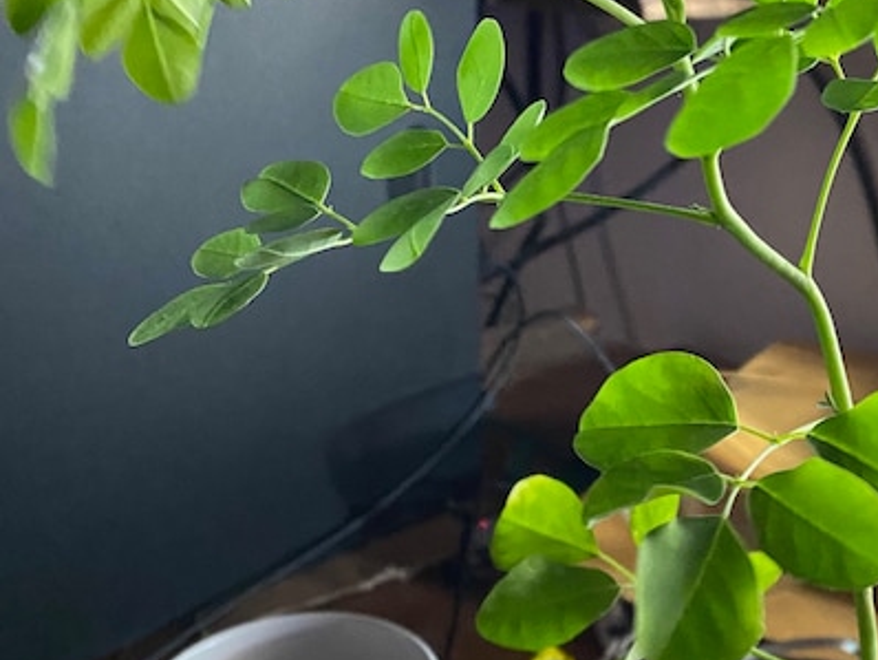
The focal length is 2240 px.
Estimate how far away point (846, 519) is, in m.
0.59
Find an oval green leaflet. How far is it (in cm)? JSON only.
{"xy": [656, 411], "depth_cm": 61.7}
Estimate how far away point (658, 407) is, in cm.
61.8
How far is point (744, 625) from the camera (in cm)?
57.6
